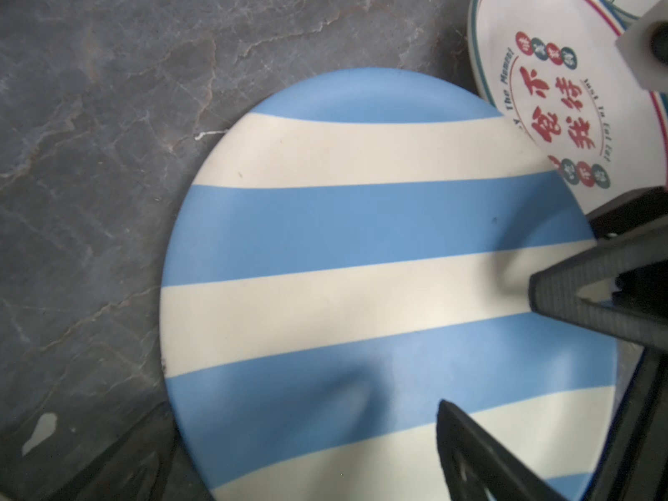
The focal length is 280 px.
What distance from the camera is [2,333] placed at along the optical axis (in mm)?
80

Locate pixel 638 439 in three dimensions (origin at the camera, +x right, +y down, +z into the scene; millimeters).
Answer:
(180, 105, 183)

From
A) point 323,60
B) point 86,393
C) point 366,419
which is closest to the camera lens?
point 86,393

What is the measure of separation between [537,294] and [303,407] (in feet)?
0.345

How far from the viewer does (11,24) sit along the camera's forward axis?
100 millimetres

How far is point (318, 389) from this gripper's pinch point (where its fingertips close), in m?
0.015

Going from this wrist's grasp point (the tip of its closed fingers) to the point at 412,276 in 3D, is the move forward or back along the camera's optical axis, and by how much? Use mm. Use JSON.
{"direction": "forward", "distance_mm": 38}

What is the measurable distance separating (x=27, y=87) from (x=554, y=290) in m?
0.220

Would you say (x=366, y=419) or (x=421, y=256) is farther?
(x=421, y=256)

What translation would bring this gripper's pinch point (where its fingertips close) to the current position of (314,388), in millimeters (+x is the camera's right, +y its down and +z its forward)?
(2, -2, 14)

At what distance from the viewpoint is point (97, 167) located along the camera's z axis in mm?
101

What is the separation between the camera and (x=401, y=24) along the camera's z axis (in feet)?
0.614

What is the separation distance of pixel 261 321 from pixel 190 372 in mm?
29

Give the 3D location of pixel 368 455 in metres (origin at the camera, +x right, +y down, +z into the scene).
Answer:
(0.013, 0.074, 0.109)

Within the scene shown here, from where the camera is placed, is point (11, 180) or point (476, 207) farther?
point (476, 207)

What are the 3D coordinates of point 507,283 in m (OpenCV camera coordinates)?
(0.084, 0.015, 0.146)

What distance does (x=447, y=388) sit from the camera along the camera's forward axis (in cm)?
12.7

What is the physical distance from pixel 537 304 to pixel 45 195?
0.196 m

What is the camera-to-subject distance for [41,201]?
92mm

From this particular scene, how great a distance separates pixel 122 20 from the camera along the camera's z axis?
0.383ft

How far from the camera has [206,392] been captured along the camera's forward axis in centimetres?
9.3

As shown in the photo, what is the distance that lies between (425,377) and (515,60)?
221mm

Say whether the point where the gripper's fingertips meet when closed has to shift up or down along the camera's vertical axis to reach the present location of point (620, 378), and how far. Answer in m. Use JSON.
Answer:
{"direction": "down", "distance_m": 0.023}

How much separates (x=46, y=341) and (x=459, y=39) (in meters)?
0.274

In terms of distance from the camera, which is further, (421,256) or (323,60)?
(323,60)

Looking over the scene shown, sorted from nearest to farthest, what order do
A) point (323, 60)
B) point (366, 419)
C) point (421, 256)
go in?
point (366, 419)
point (421, 256)
point (323, 60)

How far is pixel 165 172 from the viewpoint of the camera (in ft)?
0.363
